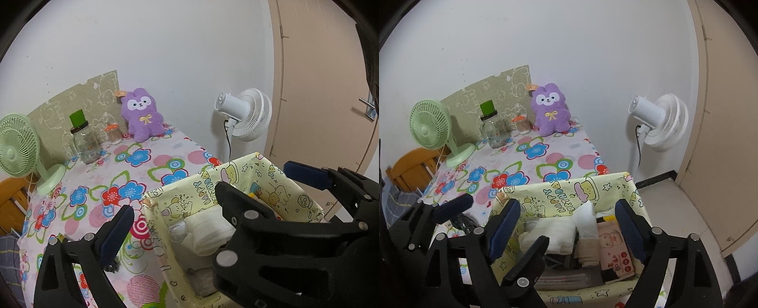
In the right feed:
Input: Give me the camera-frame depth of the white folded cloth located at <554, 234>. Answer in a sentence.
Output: The estimated depth of the white folded cloth located at <554, 234> from the camera is 17.1 centimetres.
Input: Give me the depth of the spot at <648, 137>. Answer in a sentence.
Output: The estimated depth of the spot at <648, 137> from the camera is 60.3 centimetres.
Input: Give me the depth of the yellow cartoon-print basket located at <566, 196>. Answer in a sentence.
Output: The estimated depth of the yellow cartoon-print basket located at <566, 196> from the camera is 20.9 centimetres.
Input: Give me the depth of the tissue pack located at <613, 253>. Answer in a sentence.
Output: The estimated depth of the tissue pack located at <613, 253> from the camera is 15.6 centimetres.
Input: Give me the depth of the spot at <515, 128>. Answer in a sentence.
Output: The estimated depth of the spot at <515, 128> from the camera is 65.7 centimetres.
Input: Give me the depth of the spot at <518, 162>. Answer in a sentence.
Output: The estimated depth of the spot at <518, 162> from the camera is 43.3 centimetres.
